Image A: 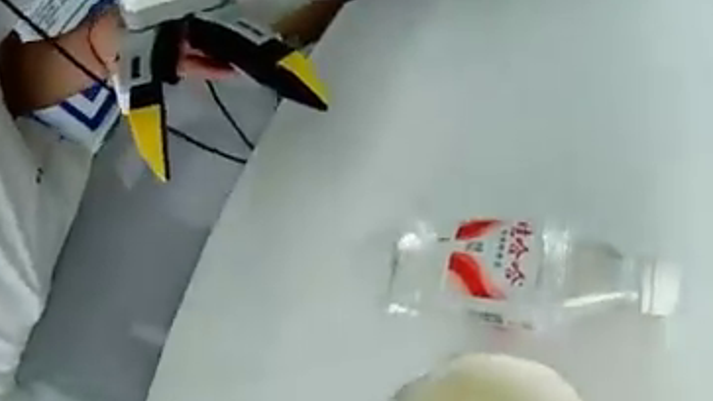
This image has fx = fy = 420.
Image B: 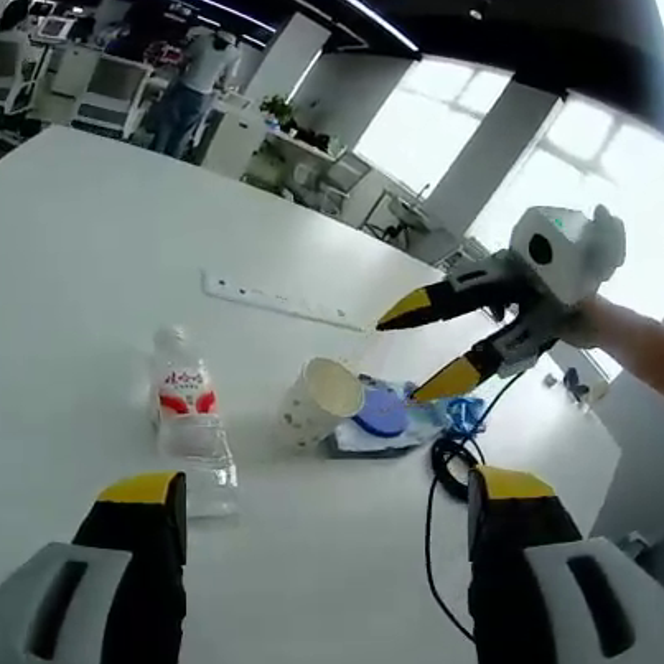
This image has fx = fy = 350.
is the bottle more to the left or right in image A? right
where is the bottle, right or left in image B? left
